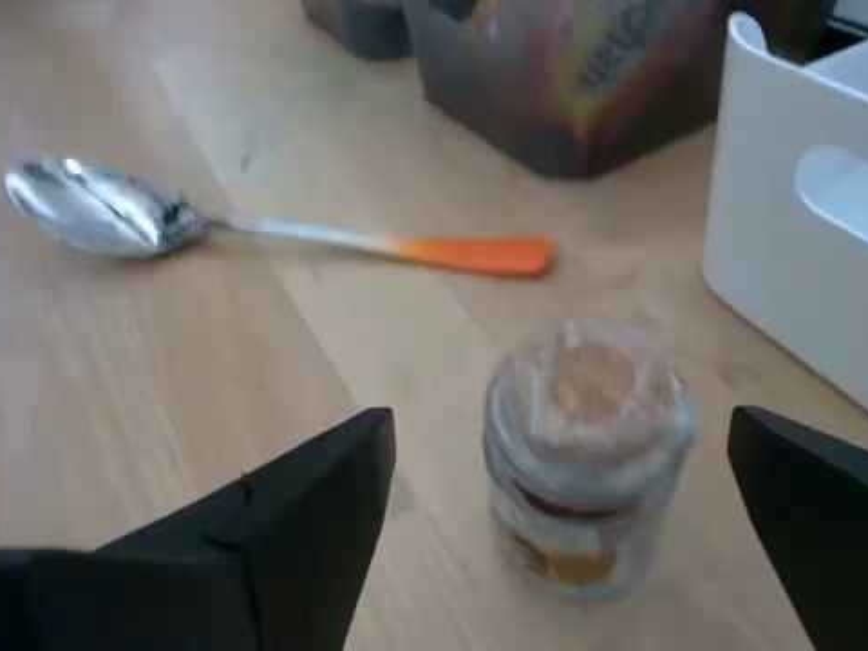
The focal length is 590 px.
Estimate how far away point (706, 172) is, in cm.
24.8
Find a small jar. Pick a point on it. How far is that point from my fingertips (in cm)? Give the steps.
Where the fingertips would meet: at (560, 427), depth ≈ 10.9 cm
Small jar: at (592, 407), depth ≈ 10.1 cm
Ahead = object depth − fingertip depth = 10.1 − 10.9 = -0.8 cm
Right of the fingertips ≈ 0.5 cm
Down from the fingertips ≈ -0.5 cm
Distance = √(ahead² + right² + down²) = √((-0.8)² + 0.5² + (-0.5)²) = 1.1 cm
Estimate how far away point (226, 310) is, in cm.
20.0
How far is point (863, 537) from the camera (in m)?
0.072
